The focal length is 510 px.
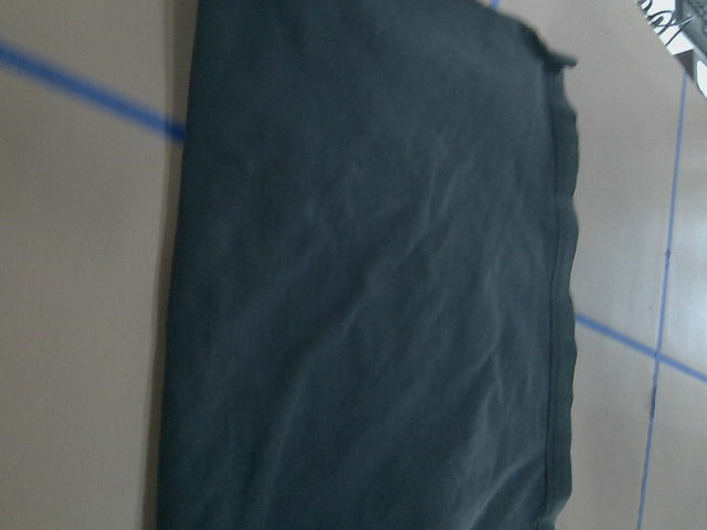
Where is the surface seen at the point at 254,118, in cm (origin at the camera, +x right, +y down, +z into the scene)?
(-5.4, -8.1, 27.9)

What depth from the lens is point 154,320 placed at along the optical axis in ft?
0.81

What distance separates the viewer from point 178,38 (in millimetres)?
256

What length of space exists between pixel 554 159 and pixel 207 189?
1.069 feet

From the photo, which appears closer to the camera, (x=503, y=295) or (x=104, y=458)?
(x=104, y=458)

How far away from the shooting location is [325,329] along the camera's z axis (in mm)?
306

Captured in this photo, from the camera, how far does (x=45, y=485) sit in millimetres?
217

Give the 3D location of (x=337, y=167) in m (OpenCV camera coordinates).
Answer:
(-0.010, -0.062, 0.314)

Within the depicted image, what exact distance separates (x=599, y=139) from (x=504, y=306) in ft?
0.79

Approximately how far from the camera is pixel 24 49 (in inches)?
8.46

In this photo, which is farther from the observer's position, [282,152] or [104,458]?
[282,152]

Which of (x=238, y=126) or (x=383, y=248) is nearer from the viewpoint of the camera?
(x=238, y=126)

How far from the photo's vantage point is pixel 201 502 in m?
0.25

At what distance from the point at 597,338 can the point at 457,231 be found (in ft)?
0.79

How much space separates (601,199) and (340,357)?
14.47 inches

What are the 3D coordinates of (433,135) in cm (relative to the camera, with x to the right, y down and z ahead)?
(5.7, -9.6, 37.1)

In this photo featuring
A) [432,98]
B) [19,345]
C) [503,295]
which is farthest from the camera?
[503,295]

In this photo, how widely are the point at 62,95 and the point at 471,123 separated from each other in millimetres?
283

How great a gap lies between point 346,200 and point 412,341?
0.11 meters

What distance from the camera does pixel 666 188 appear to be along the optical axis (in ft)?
2.10

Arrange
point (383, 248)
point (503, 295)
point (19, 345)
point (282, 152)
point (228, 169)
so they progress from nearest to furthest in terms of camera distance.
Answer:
point (19, 345)
point (228, 169)
point (282, 152)
point (383, 248)
point (503, 295)

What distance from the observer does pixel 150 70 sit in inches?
9.74

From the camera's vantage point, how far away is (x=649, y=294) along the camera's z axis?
0.60 meters
